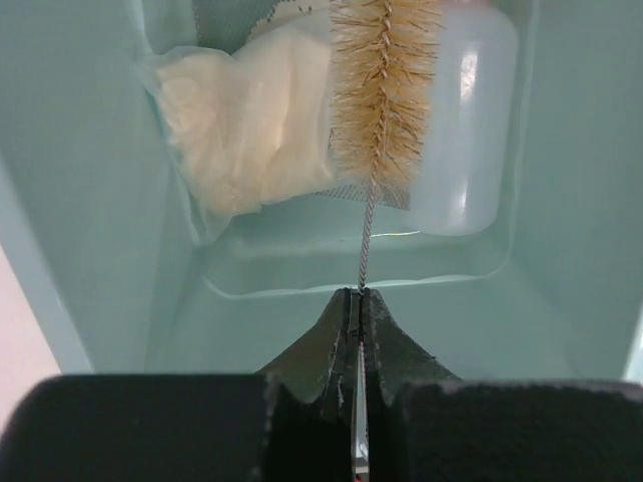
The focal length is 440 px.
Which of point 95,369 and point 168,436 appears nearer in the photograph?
point 168,436

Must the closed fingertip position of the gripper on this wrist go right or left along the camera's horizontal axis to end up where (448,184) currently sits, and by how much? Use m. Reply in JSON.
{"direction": "right", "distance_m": 0.050}

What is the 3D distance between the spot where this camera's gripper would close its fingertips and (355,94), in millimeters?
70

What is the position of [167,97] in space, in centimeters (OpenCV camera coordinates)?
(-7.1, -6.6, 21.0)

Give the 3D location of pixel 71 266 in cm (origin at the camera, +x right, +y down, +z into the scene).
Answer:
(-8.1, 0.8, 15.0)

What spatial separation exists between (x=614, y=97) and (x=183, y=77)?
0.181m

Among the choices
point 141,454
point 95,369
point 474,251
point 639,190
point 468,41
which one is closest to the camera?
point 141,454

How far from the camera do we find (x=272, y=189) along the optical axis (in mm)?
238

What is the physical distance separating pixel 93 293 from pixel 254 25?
0.528 ft

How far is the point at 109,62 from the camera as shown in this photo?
0.589 feet

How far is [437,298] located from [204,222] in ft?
0.446

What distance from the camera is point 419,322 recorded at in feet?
0.750

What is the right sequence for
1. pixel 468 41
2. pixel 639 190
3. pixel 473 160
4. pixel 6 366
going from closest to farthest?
pixel 639 190 → pixel 468 41 → pixel 473 160 → pixel 6 366

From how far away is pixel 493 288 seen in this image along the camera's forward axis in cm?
24.5

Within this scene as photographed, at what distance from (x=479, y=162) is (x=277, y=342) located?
13.9cm

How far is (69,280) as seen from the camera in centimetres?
14.9

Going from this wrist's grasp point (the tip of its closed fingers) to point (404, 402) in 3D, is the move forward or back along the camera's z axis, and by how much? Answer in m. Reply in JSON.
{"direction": "back", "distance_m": 0.116}

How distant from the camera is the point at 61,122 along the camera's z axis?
150mm

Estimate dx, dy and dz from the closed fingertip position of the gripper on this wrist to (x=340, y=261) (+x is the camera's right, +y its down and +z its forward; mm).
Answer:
(-2, -7, 132)

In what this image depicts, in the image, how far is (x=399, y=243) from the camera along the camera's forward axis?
283 millimetres

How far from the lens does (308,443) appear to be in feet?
0.168

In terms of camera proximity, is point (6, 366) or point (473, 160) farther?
point (6, 366)

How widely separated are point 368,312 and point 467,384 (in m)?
0.083

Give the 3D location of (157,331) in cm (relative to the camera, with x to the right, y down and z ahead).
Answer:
(-7.3, 4.1, 20.3)

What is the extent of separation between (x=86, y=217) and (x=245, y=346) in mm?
103

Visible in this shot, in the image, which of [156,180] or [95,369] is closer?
[95,369]

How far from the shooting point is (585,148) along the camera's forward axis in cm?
16.4
